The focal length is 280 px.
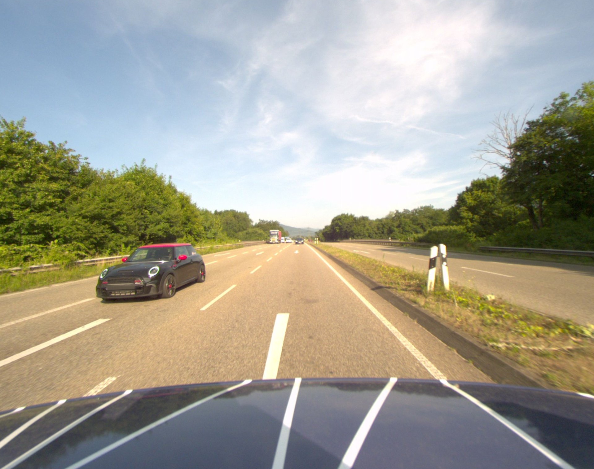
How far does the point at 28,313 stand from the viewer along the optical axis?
697cm

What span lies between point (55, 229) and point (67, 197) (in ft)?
16.3

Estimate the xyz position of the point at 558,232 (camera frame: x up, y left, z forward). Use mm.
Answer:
(107, -18923, 20388)

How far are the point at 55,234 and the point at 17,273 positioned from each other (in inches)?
194

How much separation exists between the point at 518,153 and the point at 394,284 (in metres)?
27.7

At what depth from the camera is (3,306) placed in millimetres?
7946

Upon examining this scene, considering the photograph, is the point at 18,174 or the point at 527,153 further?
the point at 527,153

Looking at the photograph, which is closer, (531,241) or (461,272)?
(461,272)

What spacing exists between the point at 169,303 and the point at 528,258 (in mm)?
22089

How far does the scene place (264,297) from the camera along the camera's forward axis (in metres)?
7.77

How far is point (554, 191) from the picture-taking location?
20.3 metres

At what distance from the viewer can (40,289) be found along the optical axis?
405 inches

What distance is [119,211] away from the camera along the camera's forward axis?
18253mm

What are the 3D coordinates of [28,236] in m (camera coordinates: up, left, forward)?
(-0.12, 14.08, 14.84)

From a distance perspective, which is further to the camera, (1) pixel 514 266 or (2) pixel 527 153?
(2) pixel 527 153

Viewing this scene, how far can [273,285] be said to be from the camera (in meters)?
9.72

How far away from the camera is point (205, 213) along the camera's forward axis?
4060 centimetres

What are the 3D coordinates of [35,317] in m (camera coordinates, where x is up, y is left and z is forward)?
(-1.95, 6.15, 6.62)

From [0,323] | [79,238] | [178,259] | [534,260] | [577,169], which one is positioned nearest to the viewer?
[0,323]

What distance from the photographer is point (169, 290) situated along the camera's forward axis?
24.4 feet

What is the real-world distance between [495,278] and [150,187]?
25.5m

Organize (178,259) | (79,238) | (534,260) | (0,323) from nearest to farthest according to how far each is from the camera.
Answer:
(0,323) < (178,259) < (79,238) < (534,260)

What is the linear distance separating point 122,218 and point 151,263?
1136cm
